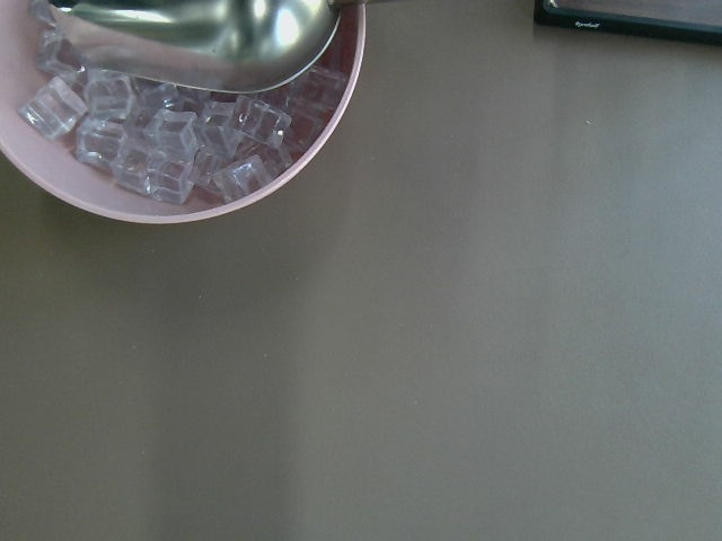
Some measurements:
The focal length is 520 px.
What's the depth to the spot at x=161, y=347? Approximately 34.3 centimetres.
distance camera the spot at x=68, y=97 Approximately 28.6 centimetres.
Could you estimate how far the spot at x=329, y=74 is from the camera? Approximately 27.7 centimetres.
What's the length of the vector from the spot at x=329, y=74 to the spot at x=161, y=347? Approximately 20.4 centimetres.
